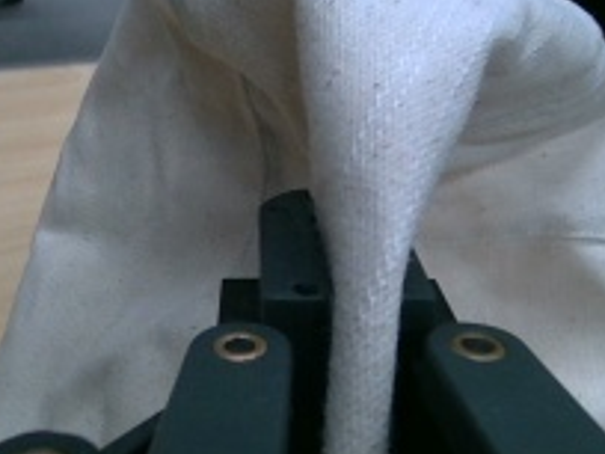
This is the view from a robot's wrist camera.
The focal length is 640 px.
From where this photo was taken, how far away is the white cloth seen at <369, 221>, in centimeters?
8.7

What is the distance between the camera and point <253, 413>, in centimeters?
6.3

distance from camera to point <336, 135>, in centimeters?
9.0

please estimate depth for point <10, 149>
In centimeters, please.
40.6

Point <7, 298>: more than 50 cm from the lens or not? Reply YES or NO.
NO

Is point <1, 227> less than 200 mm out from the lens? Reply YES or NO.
NO

